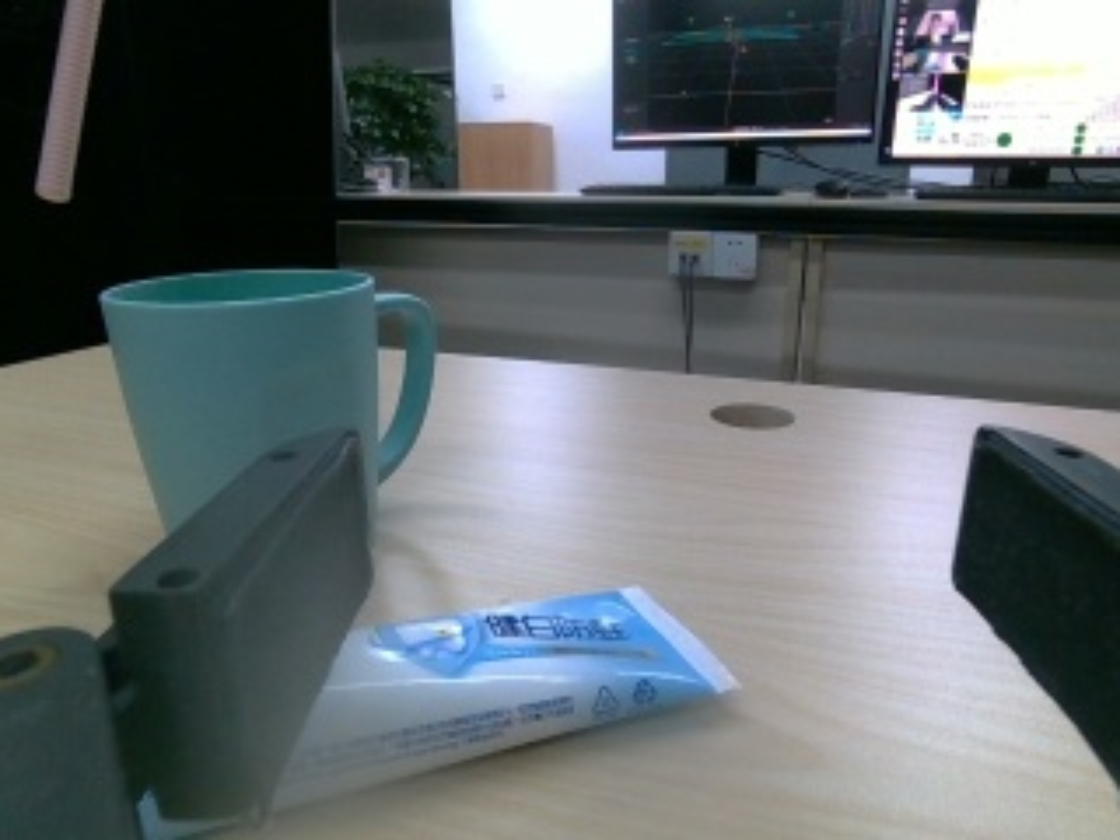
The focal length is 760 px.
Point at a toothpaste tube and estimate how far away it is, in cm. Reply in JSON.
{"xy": [505, 673], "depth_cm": 18.5}
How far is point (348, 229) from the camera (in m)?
1.715
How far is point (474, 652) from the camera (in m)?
0.191
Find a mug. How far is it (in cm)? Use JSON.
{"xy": [250, 404], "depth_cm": 23.4}
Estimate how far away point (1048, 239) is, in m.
1.042
